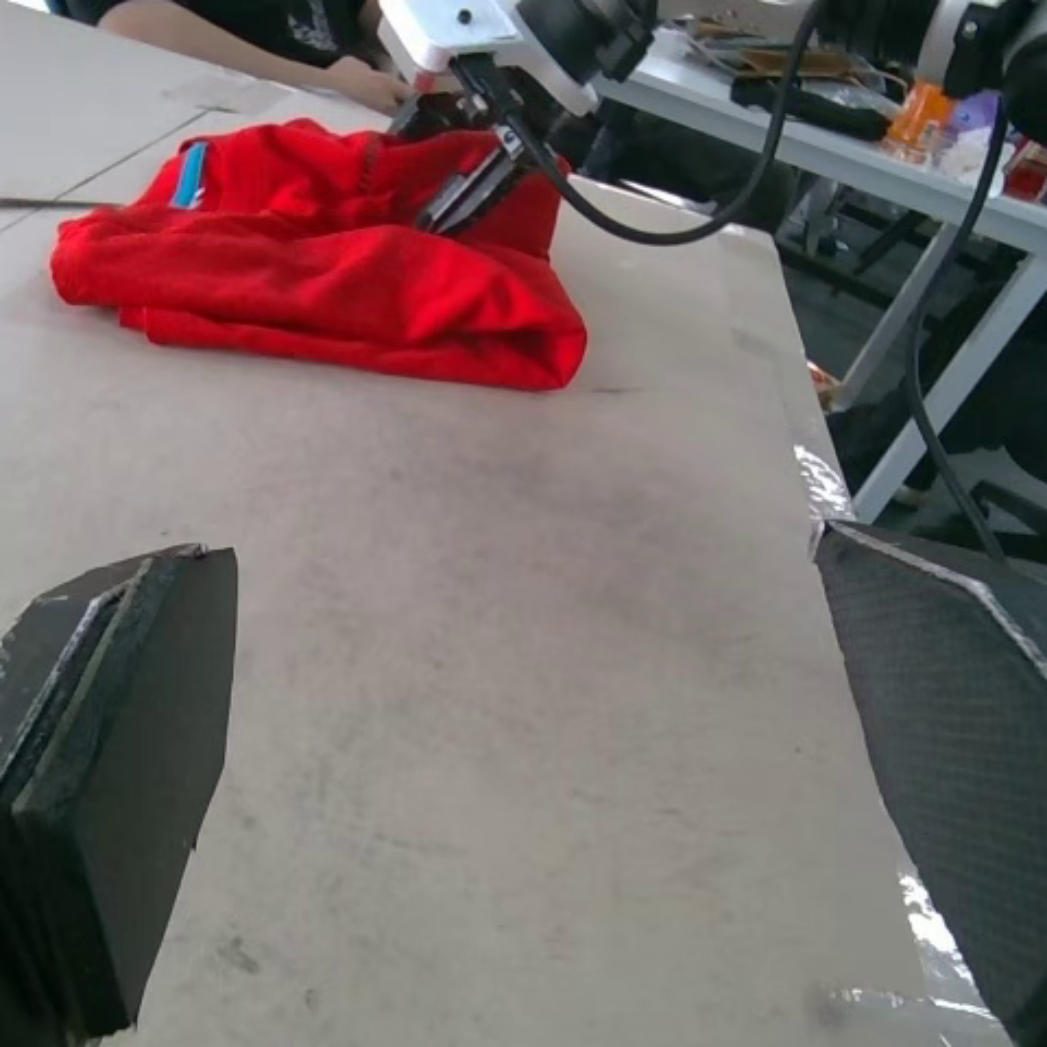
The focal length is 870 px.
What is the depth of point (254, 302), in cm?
33.2
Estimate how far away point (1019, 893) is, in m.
0.065
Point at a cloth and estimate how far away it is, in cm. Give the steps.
Location: (299, 260)
Endpoints: (90, 214), (548, 265)
Size in the image = √((548 − 90)² + (265 − 214)²) = 461 px
Actual size ≈ 20.4 cm
Distance = focal length × actual size ÷ size in the image = 870 × 20.4 ÷ 461 = 38.5 cm
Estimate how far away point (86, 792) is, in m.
0.060
